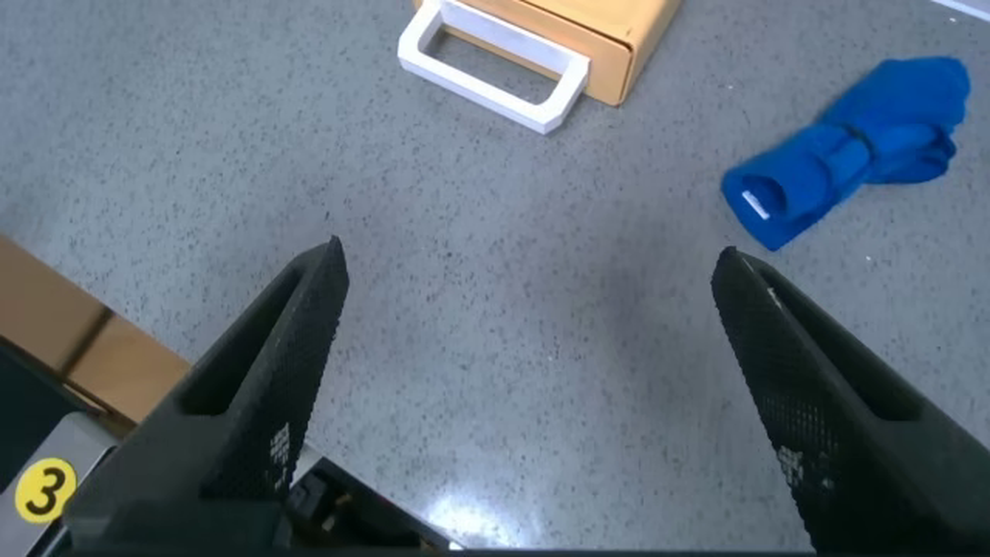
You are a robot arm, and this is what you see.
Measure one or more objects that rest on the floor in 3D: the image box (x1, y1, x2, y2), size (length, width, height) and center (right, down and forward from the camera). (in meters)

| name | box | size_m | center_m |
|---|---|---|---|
| blue rolled cloth | [722, 57, 970, 251] | [0.165, 0.080, 0.055] | [0.254, -0.090, 0.360] |

